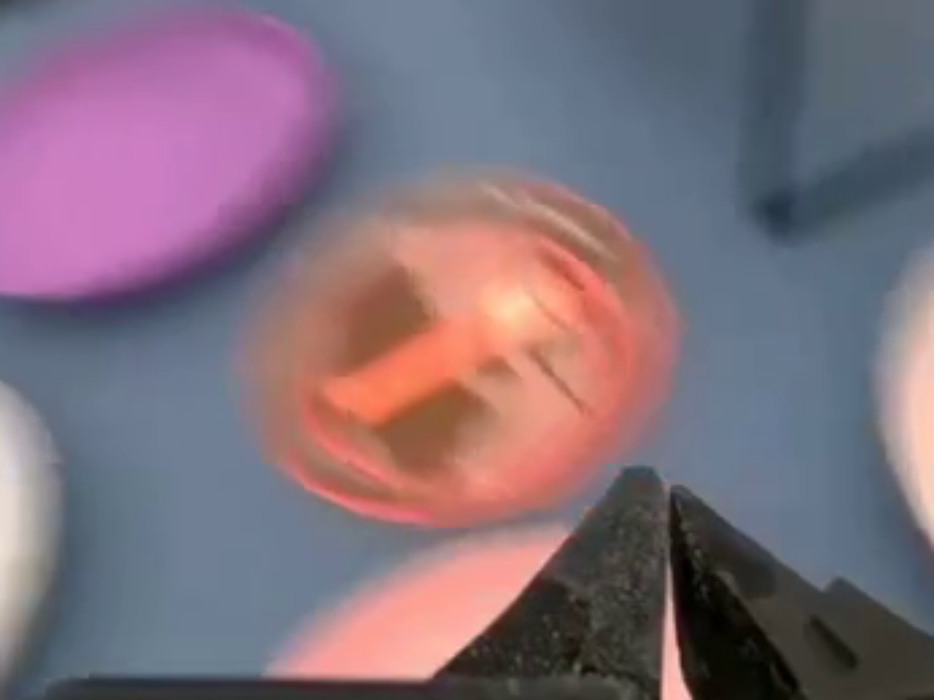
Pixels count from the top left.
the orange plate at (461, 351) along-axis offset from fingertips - 213 millimetres
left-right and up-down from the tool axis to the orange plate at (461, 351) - Left: 50 millimetres and down: 59 millimetres
